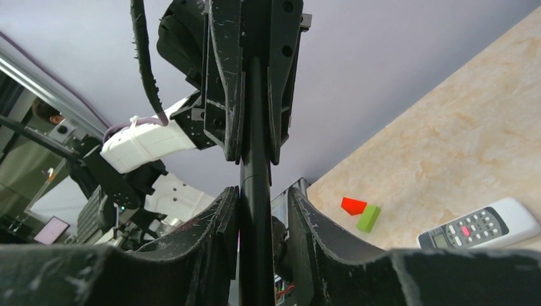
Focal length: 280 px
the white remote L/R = Right
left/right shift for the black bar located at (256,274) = Left by 0.2 cm
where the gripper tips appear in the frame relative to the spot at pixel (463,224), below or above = Above
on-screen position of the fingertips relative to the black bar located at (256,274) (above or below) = Above
